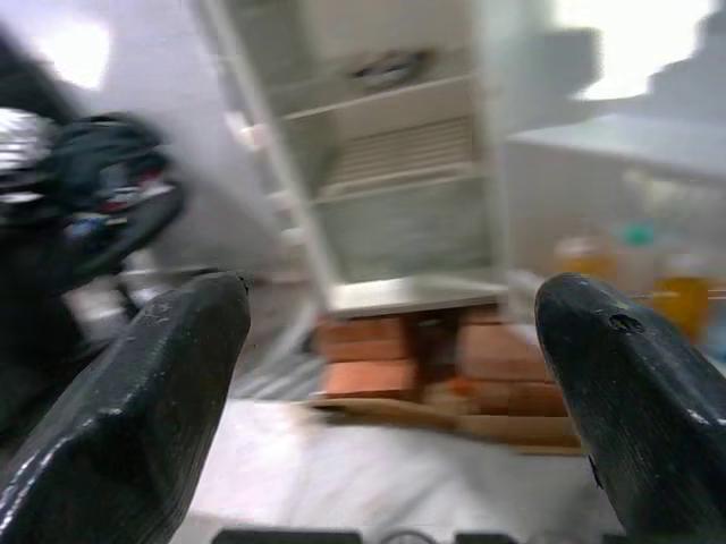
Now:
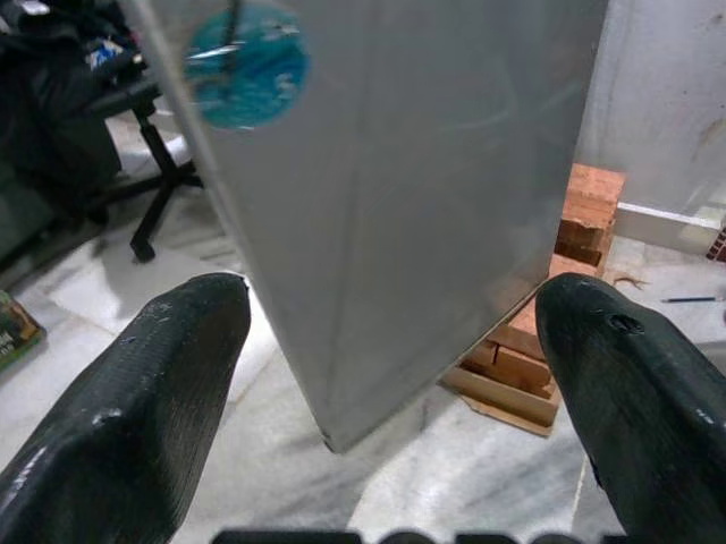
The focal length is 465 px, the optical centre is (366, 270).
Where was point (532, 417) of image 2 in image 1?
[565, 442]
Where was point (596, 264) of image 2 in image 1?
hidden
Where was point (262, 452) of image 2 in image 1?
out of view
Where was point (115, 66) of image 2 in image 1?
[95, 232]
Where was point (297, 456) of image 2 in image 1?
out of view
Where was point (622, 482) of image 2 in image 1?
on the gripper
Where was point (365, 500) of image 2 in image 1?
out of view
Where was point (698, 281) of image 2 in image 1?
hidden
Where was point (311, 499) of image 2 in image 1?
out of view
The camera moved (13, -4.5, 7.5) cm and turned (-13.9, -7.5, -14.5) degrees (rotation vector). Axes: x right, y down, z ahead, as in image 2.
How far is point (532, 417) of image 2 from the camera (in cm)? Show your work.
Match in image 1: (565, 442)
Lens distortion: small
Without the rotation = (565, 442) rotated by (13.9, 7.5, 14.5) degrees = (588, 380)
Disparity in x = 588 − 532 = 56 px
Pixels from centre = 588 − 366 = 222 px
Depth = (focal length × move right − pixels from centre × move ahead) / disparity = (465 × 13 − 222 × 7.5) / 56 = (6045 − 1665) / 56 = 4380 / 56 = 78.2 cm
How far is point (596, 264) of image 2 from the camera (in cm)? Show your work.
Match in image 1: hidden, so can't triangulate
Depth ≈ 90.5 cm
